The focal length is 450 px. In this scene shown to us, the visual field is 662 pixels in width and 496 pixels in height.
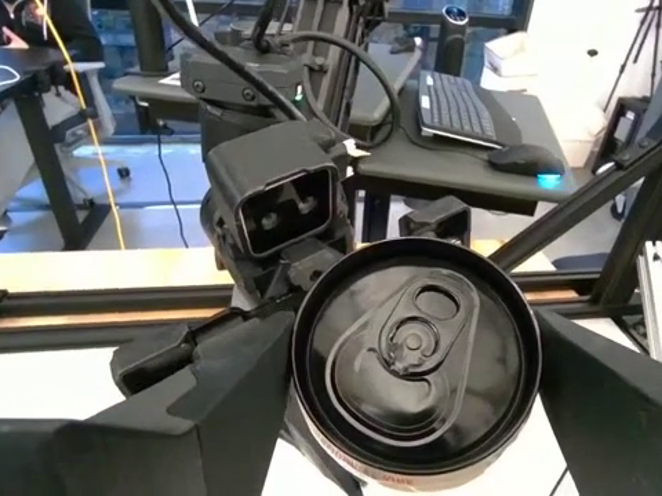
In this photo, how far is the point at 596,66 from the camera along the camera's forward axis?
93.16 inches

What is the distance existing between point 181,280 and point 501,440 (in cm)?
47.0

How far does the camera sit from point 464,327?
101mm

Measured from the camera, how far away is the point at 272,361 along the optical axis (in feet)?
0.288

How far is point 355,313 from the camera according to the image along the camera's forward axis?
10.8cm

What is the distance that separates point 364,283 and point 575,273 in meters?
0.498

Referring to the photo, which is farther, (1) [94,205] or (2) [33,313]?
(1) [94,205]

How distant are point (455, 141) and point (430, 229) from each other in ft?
1.892

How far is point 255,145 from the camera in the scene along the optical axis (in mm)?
184

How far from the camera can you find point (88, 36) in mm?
2204

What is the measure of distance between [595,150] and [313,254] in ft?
9.521

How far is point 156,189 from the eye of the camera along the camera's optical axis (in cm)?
231.8

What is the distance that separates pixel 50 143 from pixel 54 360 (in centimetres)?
176.1

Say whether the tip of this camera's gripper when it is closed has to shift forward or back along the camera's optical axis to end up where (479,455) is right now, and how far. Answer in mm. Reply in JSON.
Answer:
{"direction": "back", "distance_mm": 20}

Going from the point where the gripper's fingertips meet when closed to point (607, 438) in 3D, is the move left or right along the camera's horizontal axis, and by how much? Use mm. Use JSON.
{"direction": "right", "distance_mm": 28}

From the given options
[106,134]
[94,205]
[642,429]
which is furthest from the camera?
[106,134]

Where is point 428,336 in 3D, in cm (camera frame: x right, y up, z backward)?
(2.2, -2.1, -10.1)

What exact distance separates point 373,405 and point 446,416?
1.6 centimetres

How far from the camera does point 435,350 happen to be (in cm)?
9.9

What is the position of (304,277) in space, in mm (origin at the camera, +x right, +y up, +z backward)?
(-12, -13, -201)

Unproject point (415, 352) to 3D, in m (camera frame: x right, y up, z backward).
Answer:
(0.019, -0.024, -0.100)

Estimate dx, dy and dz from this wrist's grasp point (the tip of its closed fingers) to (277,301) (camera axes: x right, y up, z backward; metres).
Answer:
(-0.042, -0.004, -0.095)

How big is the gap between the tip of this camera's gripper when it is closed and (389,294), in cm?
1.0

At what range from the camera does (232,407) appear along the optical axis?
0.070m

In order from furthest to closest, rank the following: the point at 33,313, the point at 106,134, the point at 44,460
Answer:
the point at 106,134 → the point at 33,313 → the point at 44,460

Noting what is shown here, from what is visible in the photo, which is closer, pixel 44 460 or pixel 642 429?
pixel 44 460

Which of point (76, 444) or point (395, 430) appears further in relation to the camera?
point (395, 430)
